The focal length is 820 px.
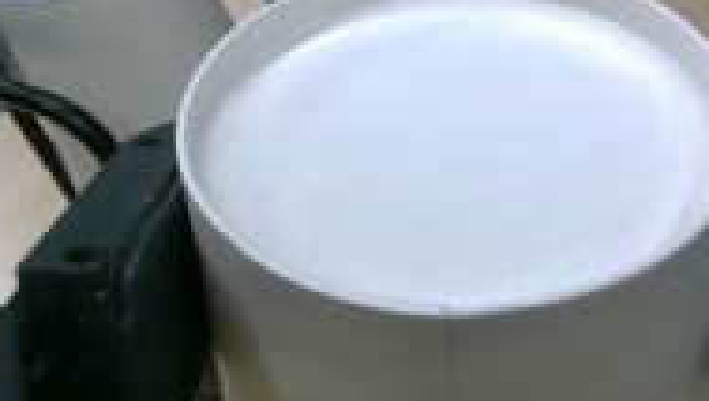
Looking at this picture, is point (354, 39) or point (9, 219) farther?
point (9, 219)

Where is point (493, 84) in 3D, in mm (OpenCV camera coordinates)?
(15, -13, 88)

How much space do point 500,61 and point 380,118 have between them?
0.016 m

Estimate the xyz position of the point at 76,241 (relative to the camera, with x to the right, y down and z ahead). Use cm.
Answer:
(-2.5, 0.4, 7.5)

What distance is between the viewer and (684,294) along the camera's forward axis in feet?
0.236

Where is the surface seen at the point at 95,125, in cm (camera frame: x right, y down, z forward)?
(-6.3, -1.9, 20.1)

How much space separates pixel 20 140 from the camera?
1.375ft

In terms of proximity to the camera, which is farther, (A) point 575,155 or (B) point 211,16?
(B) point 211,16

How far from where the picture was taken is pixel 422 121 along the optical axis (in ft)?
0.280

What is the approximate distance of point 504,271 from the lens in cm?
7.1

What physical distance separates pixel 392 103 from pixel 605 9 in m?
0.028

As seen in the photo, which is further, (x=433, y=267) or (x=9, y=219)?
(x=9, y=219)

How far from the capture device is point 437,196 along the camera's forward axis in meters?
0.078

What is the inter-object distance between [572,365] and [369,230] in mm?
21

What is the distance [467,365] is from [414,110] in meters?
0.030

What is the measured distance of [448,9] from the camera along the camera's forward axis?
0.097 m

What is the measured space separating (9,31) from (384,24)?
0.150 m

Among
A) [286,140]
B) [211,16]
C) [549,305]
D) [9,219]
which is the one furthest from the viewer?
[9,219]

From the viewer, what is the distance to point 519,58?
90 millimetres

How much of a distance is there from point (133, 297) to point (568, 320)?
3.7 cm

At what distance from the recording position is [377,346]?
6.9cm

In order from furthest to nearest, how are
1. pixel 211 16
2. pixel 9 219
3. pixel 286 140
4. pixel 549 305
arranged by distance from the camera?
pixel 9 219 > pixel 211 16 > pixel 286 140 > pixel 549 305

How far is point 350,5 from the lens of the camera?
0.098m
